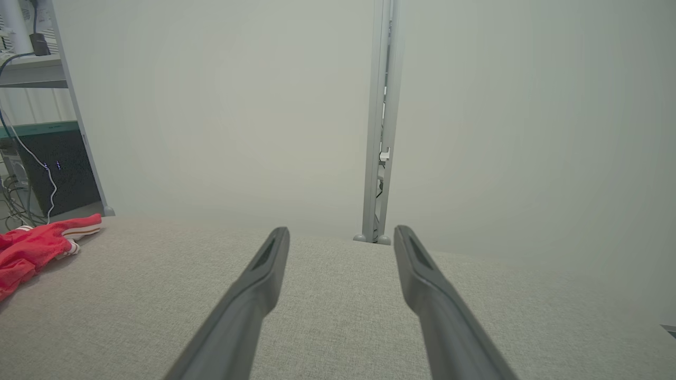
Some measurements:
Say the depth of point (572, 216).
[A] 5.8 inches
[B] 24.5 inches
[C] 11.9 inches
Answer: [B] 24.5 inches
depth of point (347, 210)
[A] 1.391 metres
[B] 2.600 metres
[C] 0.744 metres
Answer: [C] 0.744 metres
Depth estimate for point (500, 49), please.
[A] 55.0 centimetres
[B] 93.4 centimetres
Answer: [A] 55.0 centimetres
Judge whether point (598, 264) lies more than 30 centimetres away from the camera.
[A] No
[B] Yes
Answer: [B] Yes
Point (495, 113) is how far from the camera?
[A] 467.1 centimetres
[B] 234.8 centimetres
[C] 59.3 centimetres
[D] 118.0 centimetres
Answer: [C] 59.3 centimetres
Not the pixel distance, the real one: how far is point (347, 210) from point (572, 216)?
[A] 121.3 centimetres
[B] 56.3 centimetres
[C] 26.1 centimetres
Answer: [B] 56.3 centimetres
